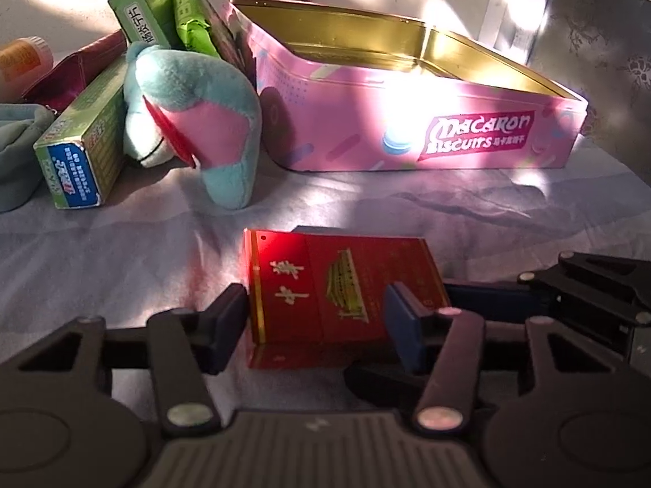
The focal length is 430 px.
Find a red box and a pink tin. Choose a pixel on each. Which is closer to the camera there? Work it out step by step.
Red box: pixel (316, 289), depth ≈ 14.9 cm
Pink tin: pixel (354, 89), depth ≈ 24.5 cm
Depths: 14.9 < 24.5
Answer: red box
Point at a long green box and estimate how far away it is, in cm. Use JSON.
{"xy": [79, 153], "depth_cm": 18.1}
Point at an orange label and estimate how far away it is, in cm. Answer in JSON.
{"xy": [16, 58], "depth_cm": 26.4}
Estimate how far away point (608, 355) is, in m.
0.071
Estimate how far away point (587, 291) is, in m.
0.147
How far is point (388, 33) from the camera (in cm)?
55.3
